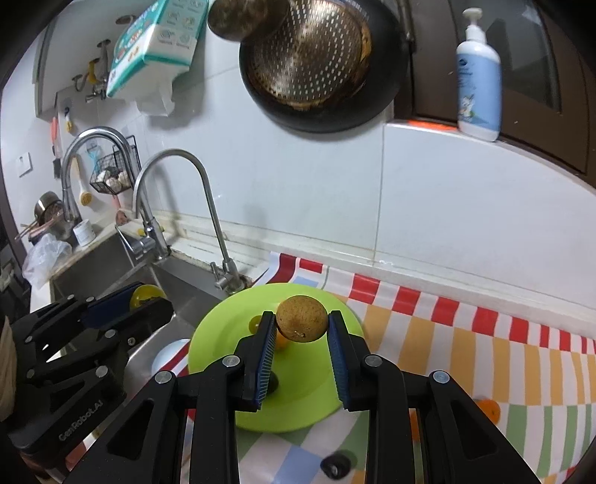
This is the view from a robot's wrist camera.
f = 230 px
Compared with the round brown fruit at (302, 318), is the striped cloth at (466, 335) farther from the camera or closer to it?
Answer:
farther
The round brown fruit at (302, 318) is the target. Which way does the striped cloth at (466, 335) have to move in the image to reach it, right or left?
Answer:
left
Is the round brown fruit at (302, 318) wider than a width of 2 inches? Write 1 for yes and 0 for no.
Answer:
0
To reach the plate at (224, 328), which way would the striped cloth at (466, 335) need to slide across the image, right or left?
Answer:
left
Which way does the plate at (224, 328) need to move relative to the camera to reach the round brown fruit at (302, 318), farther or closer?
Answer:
closer
